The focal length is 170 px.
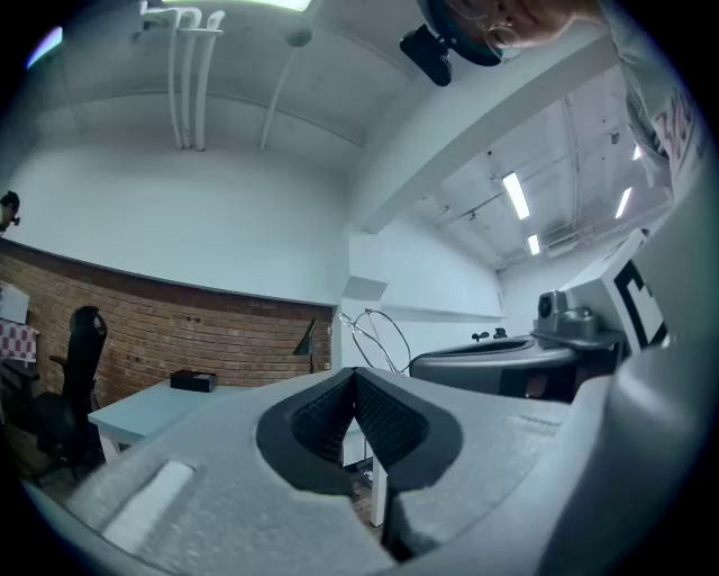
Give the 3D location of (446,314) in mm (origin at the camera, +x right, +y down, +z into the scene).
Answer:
(1447, 462, 2561)

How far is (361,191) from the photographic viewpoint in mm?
1655

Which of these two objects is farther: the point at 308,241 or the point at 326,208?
the point at 326,208

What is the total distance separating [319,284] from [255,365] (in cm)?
81.6

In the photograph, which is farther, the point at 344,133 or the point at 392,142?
the point at 344,133

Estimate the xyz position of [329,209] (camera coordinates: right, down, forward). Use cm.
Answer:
(-30.4, -82.8, 173.1)

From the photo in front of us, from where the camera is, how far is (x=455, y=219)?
110.71 inches

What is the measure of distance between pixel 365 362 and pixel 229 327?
3.614ft

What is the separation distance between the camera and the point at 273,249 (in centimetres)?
128.1

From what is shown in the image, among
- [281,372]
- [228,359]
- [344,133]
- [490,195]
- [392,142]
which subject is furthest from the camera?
[490,195]

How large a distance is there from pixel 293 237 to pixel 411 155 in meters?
1.18

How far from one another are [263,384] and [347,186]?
2270 mm

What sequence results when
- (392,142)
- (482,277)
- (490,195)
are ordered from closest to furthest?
(392,142) → (490,195) → (482,277)

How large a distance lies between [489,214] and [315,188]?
327.3 cm

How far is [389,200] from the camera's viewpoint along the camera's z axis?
1.30 m

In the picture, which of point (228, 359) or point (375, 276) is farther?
point (375, 276)

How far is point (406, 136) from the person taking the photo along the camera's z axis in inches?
44.73

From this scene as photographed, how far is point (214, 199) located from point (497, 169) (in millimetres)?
3577

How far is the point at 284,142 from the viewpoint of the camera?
1.53 meters

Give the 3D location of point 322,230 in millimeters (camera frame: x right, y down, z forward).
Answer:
(-343, -553, 1605)

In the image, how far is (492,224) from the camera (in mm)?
3004

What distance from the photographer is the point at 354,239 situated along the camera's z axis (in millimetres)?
1492

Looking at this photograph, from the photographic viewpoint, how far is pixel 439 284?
2.52 metres
